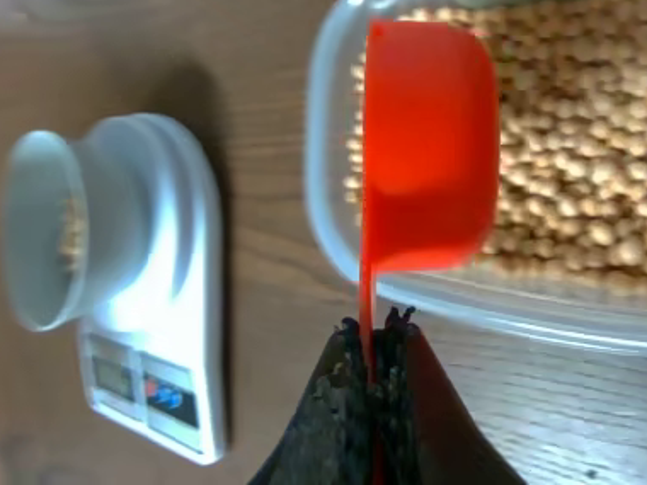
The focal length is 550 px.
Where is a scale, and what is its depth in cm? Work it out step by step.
Pixel: (152, 330)
Opposite edges: (146, 114), (152, 439)
Size in the image = sqrt((152 - 146)^2 + (439 - 114)^2) = 325 px
Actual size: about 22.1 cm
Distance from the camera = focal length * actual size / size in the image = 550 * 22.1 / 325 = 37.4 cm
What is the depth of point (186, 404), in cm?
34.5
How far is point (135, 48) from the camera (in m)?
0.42
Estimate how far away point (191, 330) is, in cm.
33.7
